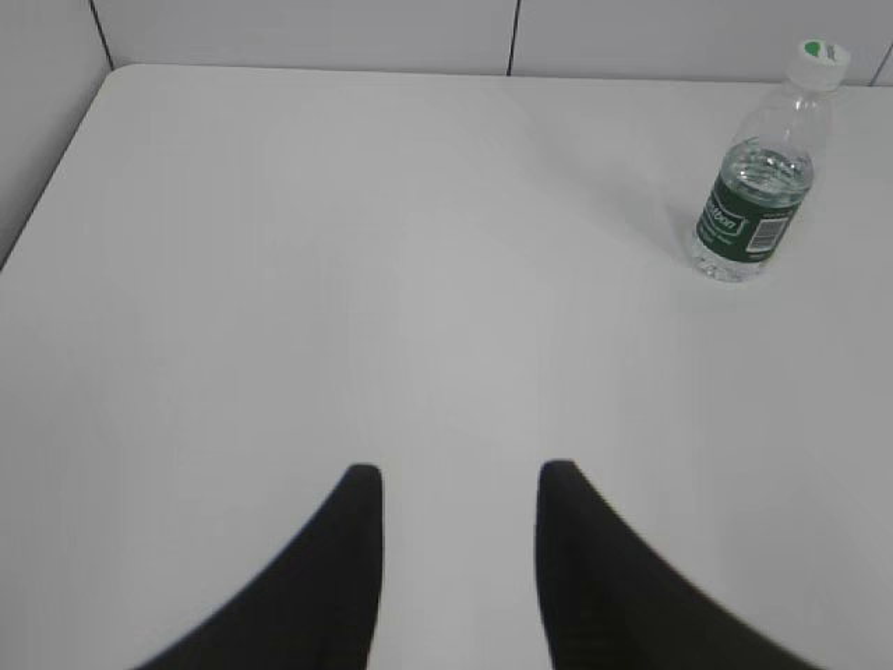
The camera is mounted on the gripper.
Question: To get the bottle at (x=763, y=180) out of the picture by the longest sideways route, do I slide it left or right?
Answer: left

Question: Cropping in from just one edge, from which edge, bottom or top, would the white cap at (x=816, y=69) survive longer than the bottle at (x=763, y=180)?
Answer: bottom

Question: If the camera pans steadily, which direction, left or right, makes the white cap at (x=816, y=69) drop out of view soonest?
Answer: left

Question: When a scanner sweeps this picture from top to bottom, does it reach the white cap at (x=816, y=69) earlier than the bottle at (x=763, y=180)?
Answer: yes

